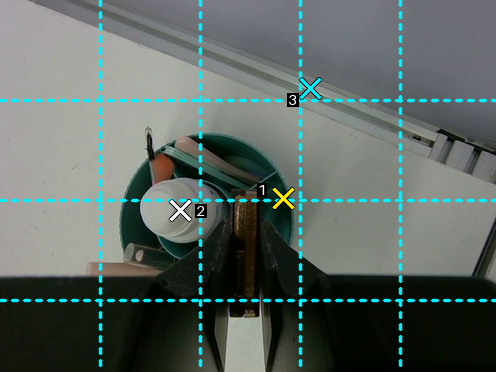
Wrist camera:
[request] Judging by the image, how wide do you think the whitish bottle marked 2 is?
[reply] Approximately 4.1cm.
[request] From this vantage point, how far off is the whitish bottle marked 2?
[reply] That's 17.1cm.
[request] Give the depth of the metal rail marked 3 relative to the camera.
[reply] Close to 36.2cm.
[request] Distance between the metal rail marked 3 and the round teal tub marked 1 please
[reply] The distance is about 16.5cm.
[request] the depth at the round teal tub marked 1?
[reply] I'd estimate 26.5cm.
